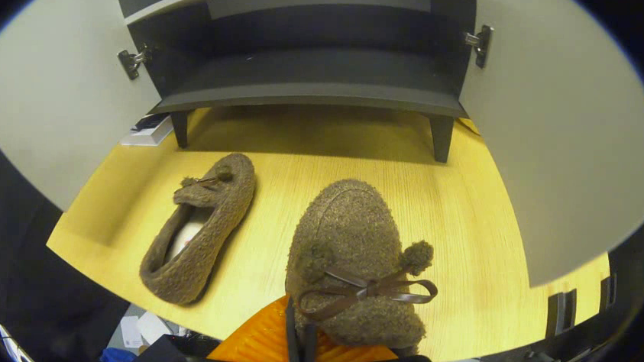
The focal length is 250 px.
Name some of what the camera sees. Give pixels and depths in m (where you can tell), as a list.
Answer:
- dark bottom shelf [308, 70]: 0.350 m
- table [468, 222]: 0.287 m
- held shoe [350, 261]

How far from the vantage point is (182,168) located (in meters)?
0.379

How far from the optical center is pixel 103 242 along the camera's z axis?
0.272 m

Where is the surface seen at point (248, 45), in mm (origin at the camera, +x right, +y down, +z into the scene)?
(-159, -359, 466)

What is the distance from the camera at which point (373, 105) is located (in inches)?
11.29

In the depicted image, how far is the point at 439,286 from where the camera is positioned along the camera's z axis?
0.232m

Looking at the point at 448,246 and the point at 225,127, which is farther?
the point at 225,127

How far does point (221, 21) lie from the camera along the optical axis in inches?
15.88

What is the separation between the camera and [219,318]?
211 mm

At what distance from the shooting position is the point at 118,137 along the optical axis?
243mm

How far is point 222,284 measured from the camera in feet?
0.790

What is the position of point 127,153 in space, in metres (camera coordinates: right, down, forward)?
(-0.443, -0.084, 0.429)

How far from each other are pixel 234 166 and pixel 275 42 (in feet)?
1.205

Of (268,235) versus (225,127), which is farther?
(225,127)

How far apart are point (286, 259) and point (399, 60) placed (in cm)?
41.5

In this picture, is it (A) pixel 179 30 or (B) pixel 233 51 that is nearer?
(A) pixel 179 30

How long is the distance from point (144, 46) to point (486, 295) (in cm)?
60.2

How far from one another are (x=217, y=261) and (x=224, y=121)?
337 millimetres
